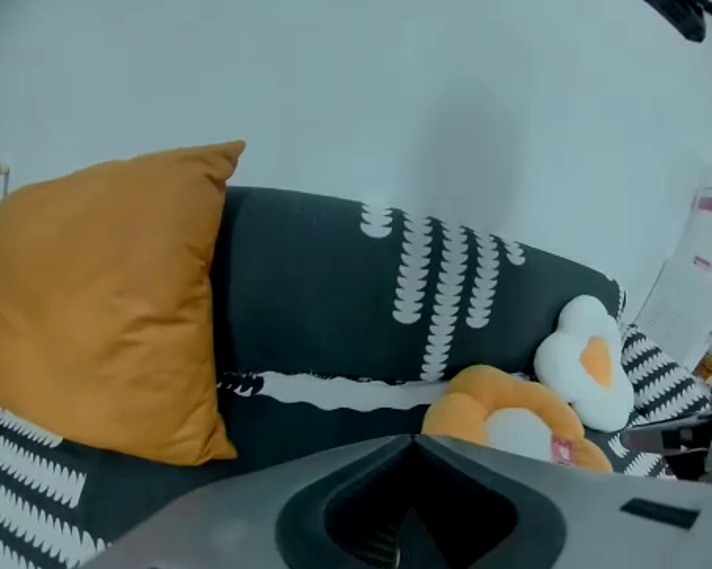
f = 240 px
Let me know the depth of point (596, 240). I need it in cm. Looks like 41.0 cm.
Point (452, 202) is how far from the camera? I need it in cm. That's 38.7 cm.
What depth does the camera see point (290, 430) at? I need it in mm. It's 290 mm away.
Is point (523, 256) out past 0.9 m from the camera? No
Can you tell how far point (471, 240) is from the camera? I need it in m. About 0.364 m.
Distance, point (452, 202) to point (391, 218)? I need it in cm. approx 12.5 cm
